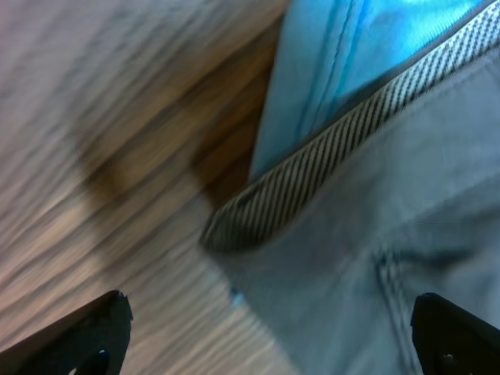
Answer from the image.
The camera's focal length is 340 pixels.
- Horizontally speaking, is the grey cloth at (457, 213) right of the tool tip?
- yep
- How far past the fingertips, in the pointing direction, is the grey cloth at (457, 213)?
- 34 millimetres
